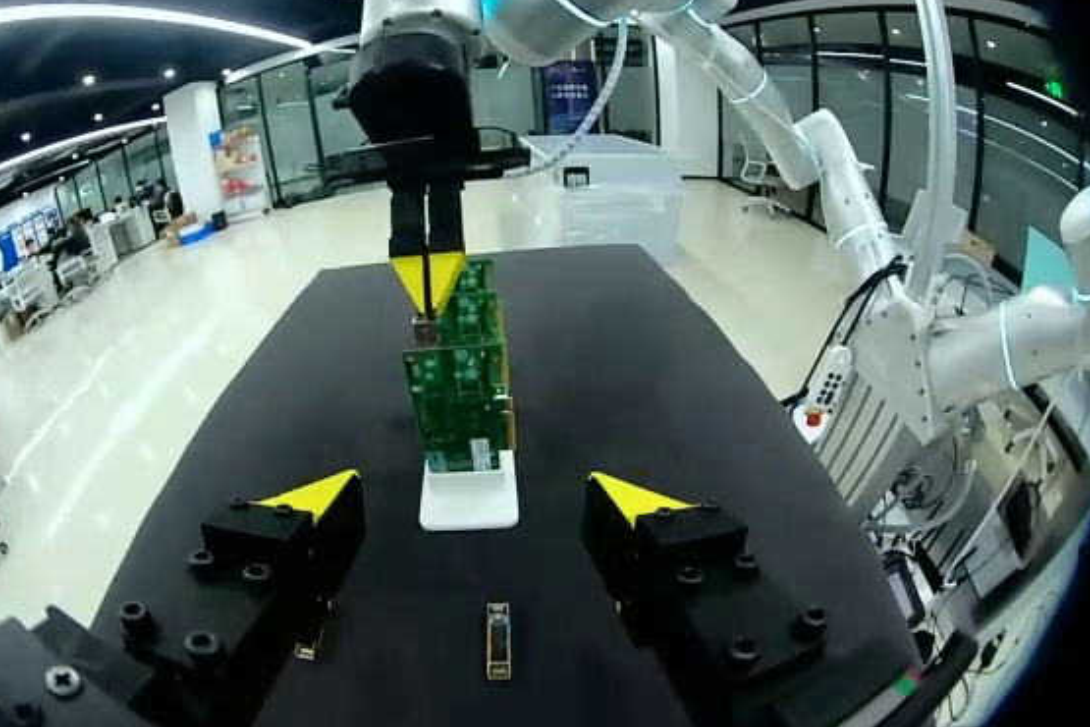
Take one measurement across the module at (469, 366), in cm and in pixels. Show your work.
True span: about 6.4 cm
Edge pixels: (408, 376), (505, 361)
Apparent span = sqrt((505 - 408)^2 + (376 - 361)^2) = 98 px
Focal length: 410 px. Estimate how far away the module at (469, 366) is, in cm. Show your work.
Depth = focal length * true span / apparent span = 410 * 6.4 / 98 = 26.8 cm
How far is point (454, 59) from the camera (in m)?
0.197
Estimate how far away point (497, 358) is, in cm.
26.5
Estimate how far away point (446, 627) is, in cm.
22.6
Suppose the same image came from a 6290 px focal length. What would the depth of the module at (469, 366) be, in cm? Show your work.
Depth = focal length * true span / apparent span = 6290 * 6.4 / 98 = 410.8 cm
